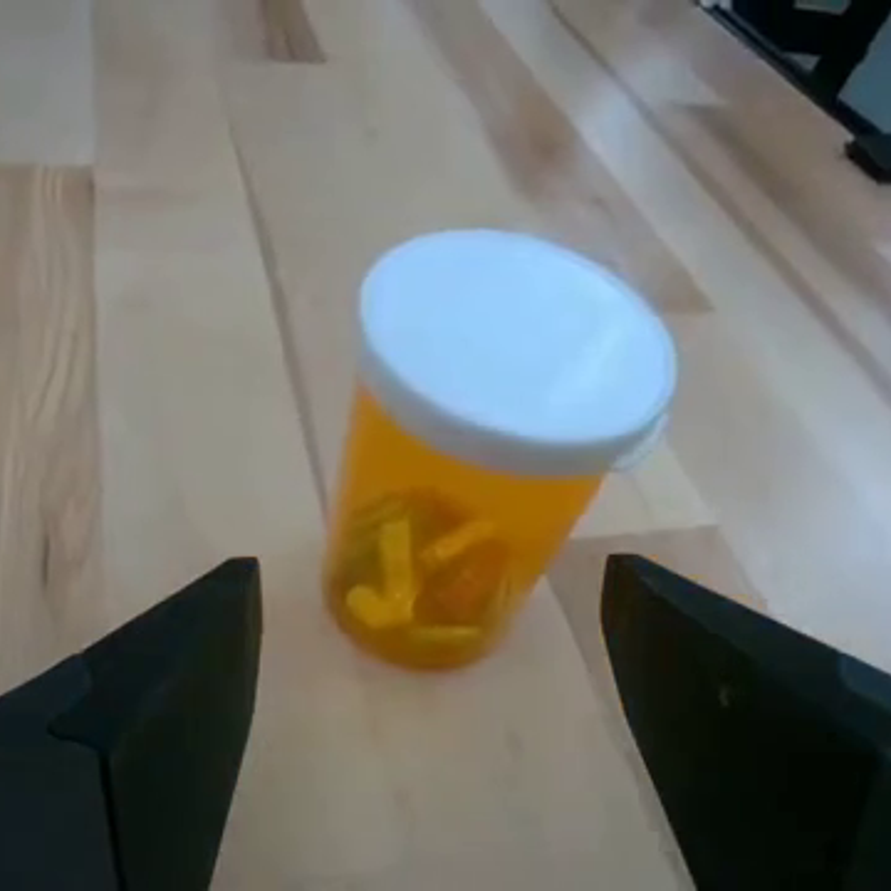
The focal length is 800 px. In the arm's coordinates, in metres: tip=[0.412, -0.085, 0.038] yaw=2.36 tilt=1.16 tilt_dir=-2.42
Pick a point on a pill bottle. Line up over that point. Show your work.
Pill bottle: at (518, 347)
Going straight down, the gripper lands at: (389, 738)
Gap right in the picture ≈ 0.005 m
Gap up in the picture ≈ 0.020 m
Picture right, in the arm's axes = (cos(yaw), sin(yaw)) = (cos(2.36), sin(2.36)) = (-0.710, 0.704)
Picture up, in the arm's axes = (-sin(yaw), cos(yaw)) = (-0.704, -0.710)
Move = gap right · picture right + gap up · picture up = 0.005 · (-0.710, 0.704) + 0.020 · (-0.704, -0.710) = (-0.018, -0.011) m
New position = tip + move = (0.412, -0.085) + (-0.018, -0.011) = (0.394, -0.096) m
Length of the move = √((-0.018)² + (-0.011)²) = 0.021 m
Lined up before the move (within 0.02 m)? 0.021 ≥ 0.02, so no
